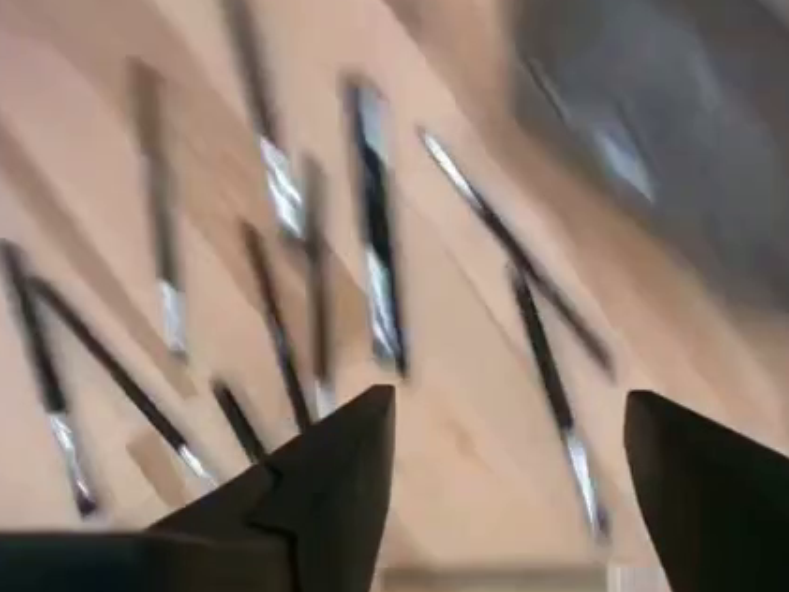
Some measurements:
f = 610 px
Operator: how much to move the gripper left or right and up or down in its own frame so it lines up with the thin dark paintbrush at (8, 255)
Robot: Left: 8.6in / down: 0.8in.
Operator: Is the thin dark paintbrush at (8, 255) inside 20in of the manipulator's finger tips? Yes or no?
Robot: Yes.
